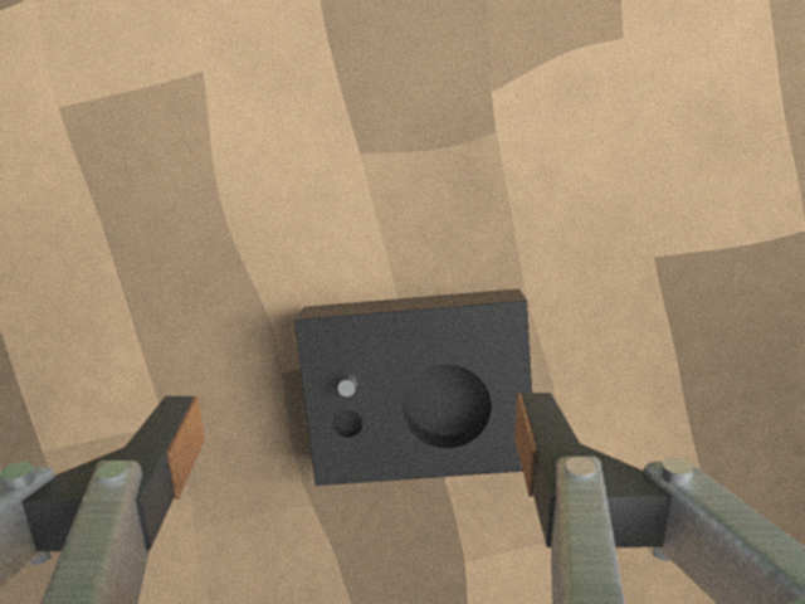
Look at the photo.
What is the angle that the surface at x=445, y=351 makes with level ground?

approx. 0°

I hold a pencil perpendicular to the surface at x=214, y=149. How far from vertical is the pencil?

approx. 0°

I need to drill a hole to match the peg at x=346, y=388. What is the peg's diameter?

approx. 6mm

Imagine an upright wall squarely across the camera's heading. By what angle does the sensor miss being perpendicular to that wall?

approx. 12°

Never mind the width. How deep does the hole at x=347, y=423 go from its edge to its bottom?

approx. 6mm

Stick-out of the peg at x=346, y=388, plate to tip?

approx. 7mm

